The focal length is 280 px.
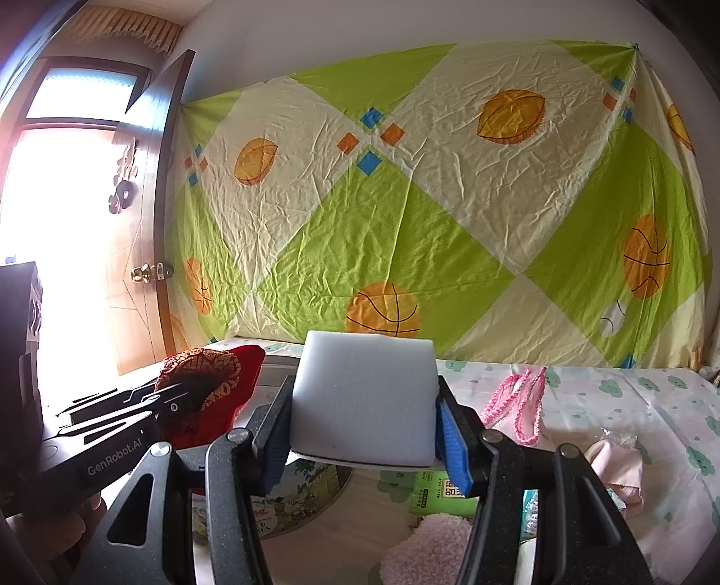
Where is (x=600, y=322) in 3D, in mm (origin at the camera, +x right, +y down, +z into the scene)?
(438, 23, 369)

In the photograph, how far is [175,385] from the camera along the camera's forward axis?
0.137 metres

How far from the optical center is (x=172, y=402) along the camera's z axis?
0.125 m

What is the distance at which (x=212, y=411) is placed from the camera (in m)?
0.148

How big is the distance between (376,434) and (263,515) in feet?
0.443

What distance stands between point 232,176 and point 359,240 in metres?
0.400

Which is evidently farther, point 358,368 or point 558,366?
point 558,366

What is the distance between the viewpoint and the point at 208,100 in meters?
0.589

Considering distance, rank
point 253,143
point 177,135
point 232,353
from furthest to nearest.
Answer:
point 177,135, point 253,143, point 232,353

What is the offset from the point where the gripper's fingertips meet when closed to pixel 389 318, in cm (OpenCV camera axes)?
(4.8, -2.0, 38.8)

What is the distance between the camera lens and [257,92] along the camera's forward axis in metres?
0.521

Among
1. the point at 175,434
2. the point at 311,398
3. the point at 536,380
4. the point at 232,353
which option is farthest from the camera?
the point at 536,380

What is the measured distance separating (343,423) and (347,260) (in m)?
0.445

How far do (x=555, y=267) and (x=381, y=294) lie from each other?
32.6 cm

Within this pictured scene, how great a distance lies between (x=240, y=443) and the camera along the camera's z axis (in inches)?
2.64

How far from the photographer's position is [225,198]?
0.609 metres

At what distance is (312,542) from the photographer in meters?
0.149

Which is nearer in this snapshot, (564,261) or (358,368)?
(358,368)

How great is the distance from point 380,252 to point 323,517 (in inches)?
16.49

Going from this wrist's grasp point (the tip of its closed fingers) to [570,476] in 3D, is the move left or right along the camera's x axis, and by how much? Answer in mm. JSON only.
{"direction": "right", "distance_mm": 53}

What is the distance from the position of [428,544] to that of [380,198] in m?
0.489

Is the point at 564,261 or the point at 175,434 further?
the point at 564,261

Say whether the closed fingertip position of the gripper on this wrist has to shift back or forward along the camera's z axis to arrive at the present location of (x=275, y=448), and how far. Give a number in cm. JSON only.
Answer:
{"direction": "back", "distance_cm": 5.5}

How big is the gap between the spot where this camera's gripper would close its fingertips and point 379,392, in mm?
30

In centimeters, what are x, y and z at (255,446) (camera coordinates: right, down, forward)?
(-3.1, 4.0, 6.9)

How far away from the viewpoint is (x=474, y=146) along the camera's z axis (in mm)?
388

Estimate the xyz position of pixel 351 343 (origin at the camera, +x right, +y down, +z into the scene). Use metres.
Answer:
(-0.005, 0.014, 0.114)
